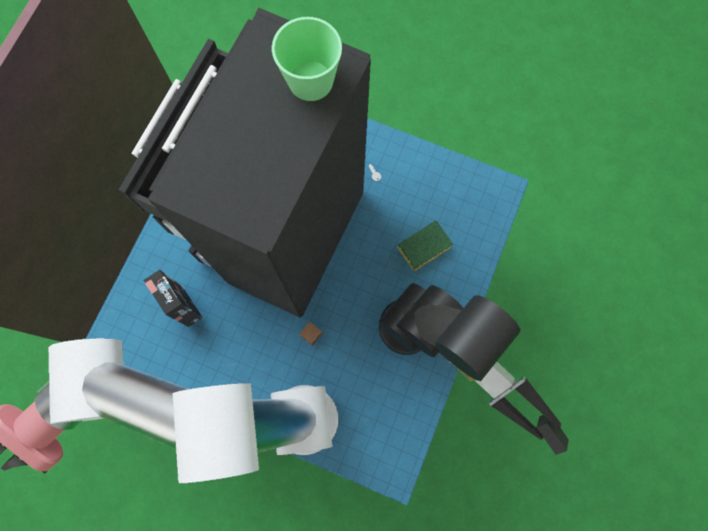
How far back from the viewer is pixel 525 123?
2.164 metres

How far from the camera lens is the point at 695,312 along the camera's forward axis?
2.010m

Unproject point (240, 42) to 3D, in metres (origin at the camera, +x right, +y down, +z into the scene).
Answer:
(-0.162, -0.319, 0.879)

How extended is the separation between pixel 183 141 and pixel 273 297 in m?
0.446

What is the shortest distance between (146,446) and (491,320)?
4.526 ft

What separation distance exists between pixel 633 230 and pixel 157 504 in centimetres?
176.3

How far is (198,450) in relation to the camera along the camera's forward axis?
0.778 metres

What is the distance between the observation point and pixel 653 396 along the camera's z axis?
1.947 meters

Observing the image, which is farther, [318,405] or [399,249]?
[399,249]

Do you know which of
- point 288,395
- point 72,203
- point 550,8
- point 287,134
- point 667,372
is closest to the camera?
point 287,134

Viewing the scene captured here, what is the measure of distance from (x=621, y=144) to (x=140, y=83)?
158.5 centimetres

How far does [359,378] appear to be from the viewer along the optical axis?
131.3cm

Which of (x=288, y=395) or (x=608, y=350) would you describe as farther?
(x=608, y=350)

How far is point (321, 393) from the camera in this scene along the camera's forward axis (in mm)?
1175

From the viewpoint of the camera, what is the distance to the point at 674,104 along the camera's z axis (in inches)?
85.97

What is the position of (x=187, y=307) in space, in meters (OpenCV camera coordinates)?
(-0.328, 0.083, 1.213)

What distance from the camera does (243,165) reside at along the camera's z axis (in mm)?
835
